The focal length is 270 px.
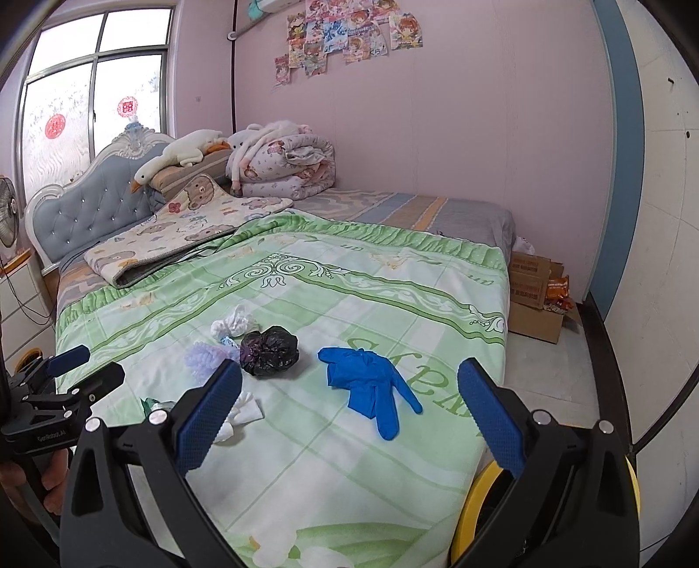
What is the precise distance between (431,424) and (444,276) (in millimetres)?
375

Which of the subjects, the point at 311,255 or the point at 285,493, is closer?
the point at 285,493

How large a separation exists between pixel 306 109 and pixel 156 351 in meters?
1.956

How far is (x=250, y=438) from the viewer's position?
0.819 feet

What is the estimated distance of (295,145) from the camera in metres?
1.393

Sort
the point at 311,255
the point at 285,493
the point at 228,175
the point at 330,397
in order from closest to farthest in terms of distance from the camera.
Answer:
the point at 285,493
the point at 330,397
the point at 311,255
the point at 228,175

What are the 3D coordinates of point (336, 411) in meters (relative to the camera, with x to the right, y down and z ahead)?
(-0.018, 0.150, 0.290)

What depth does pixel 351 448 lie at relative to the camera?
0.245 m

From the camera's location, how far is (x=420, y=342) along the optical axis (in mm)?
400

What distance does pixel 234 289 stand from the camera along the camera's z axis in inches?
22.27

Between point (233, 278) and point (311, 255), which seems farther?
point (311, 255)

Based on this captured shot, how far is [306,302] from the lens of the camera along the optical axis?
20.29 inches

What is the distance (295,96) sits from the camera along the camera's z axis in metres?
1.689

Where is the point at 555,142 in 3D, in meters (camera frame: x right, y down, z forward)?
(1.110, -0.768, 0.989)

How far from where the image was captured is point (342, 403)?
29.9cm

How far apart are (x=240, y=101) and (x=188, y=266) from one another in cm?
218.5

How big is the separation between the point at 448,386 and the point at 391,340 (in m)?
0.116

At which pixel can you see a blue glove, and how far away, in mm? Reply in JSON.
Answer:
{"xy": [371, 388], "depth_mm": 300}
